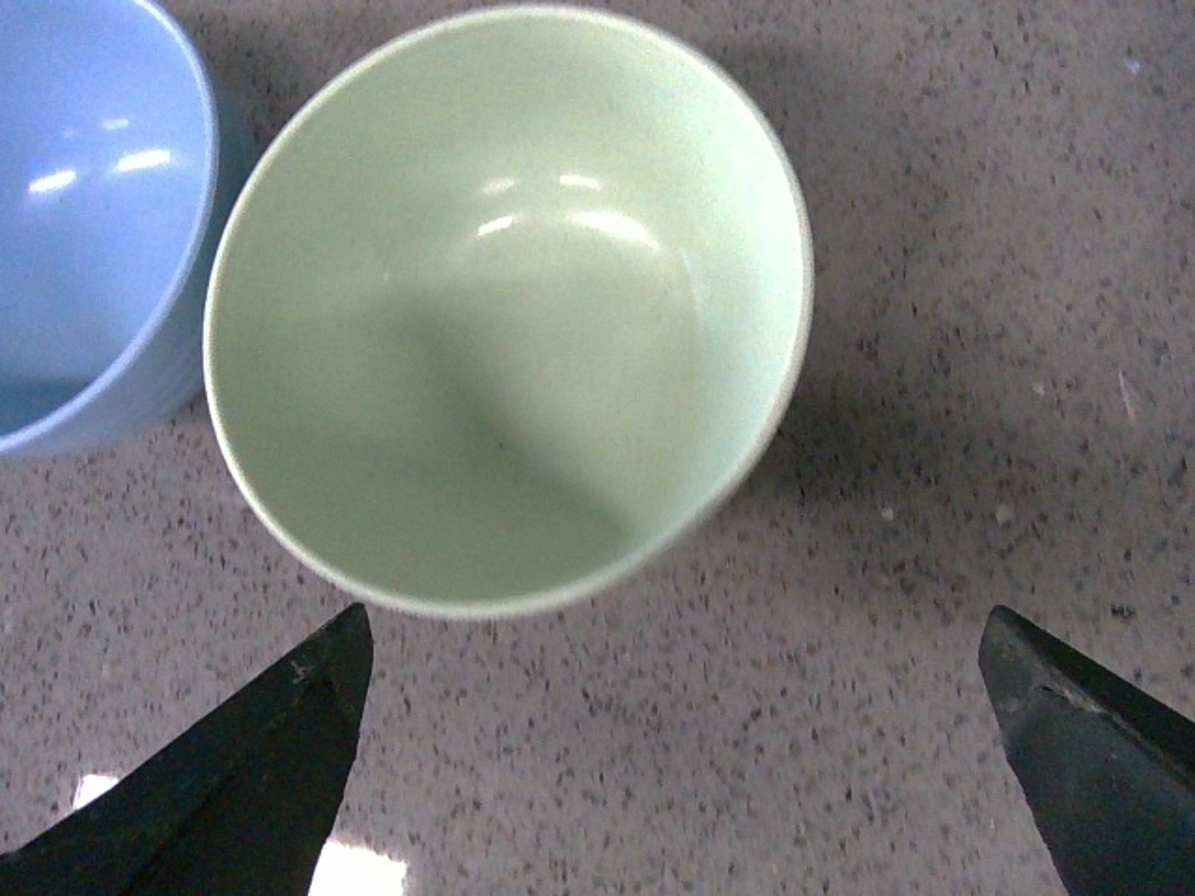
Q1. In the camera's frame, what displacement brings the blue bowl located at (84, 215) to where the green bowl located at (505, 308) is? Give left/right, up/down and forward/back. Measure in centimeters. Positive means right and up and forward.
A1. 14.4, -3.8, -3.1

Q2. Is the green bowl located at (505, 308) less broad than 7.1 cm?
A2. No.

